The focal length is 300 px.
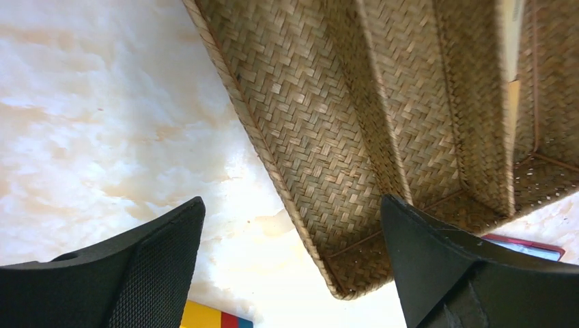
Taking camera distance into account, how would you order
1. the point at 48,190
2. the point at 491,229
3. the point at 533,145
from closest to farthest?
the point at 48,190 < the point at 491,229 < the point at 533,145

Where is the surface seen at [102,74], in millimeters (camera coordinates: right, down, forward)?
(-132, -61, 200)

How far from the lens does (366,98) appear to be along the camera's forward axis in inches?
8.33

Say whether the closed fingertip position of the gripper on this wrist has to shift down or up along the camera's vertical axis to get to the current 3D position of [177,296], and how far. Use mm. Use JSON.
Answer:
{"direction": "down", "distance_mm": 31}

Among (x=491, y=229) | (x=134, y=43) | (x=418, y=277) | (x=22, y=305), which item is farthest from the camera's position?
(x=491, y=229)

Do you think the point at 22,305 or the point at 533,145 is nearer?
the point at 22,305

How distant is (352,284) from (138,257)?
0.688ft

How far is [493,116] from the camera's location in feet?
0.72

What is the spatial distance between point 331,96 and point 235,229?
0.14 m

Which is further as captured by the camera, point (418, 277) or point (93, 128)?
point (93, 128)

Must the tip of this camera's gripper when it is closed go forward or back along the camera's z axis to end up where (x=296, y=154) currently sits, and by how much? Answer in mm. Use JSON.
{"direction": "forward", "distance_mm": 101}

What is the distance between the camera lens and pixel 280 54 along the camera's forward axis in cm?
21.8

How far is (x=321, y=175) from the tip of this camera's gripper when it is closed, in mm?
115

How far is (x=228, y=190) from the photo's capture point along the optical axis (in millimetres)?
251

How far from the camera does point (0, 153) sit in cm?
20.5

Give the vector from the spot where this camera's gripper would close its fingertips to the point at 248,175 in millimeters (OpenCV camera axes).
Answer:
(-39, -10, 100)

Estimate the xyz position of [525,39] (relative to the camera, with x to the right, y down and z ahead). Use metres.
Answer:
(0.198, -0.106, 0.250)

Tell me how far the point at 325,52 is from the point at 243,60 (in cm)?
6.2

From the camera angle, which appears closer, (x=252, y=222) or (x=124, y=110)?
(x=124, y=110)

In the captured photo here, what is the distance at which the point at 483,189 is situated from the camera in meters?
0.27

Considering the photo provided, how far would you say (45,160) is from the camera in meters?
0.21

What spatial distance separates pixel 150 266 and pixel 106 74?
0.17 meters

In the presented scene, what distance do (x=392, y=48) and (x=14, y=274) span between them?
24.8 centimetres

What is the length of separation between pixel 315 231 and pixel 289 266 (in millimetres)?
47

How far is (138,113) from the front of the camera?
21.4cm

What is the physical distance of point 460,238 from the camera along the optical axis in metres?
0.09

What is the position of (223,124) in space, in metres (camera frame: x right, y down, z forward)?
(-0.055, -0.031, 0.230)
